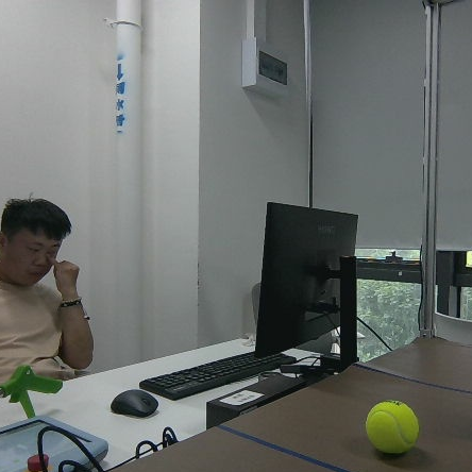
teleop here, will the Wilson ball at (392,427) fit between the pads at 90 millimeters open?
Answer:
Yes
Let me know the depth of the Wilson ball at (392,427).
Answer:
Depth: 24.7 inches.
